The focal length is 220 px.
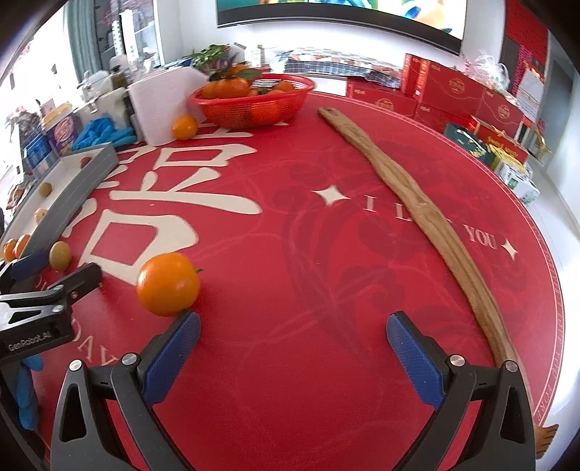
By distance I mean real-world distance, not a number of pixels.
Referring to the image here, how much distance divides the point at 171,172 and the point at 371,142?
213mm

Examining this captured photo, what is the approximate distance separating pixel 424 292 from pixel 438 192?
116 millimetres

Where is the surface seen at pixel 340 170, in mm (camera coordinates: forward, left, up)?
(190, -44, 70)

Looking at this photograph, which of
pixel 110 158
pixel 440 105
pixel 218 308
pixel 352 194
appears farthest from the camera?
pixel 440 105

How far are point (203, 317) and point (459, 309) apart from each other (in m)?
0.156

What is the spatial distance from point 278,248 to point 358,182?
0.096m

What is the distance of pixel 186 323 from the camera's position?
9.3 centimetres

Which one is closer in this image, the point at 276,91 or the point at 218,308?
the point at 218,308

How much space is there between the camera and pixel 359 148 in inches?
8.30

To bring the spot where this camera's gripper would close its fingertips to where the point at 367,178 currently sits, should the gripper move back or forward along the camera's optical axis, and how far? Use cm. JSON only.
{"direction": "forward", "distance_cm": 5.4}

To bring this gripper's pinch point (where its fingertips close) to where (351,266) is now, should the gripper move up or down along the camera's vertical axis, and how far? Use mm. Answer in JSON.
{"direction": "up", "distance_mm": 25}

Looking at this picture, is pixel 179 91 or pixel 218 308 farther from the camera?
pixel 179 91

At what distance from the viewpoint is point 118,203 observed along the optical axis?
17.1 cm

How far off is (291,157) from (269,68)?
153.0cm

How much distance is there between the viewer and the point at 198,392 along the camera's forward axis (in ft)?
0.284

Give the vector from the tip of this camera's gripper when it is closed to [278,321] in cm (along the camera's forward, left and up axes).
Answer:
(-1.8, 0.8, -0.1)

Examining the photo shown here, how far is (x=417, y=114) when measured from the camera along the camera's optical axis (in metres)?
0.952

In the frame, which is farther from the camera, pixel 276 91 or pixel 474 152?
pixel 474 152

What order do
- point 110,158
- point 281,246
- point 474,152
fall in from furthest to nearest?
point 474,152, point 110,158, point 281,246

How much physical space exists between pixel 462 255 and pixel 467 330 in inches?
2.11

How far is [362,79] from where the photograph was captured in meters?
1.055

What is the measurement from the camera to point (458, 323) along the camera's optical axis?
0.105 metres

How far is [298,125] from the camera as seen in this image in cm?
24.9

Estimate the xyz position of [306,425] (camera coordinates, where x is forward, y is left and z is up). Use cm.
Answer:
(7.9, -0.6, -8.2)

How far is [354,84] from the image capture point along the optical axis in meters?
0.979

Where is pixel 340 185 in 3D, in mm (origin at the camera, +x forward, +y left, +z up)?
(176, -40, 51)

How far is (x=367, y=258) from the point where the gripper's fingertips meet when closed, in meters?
0.055
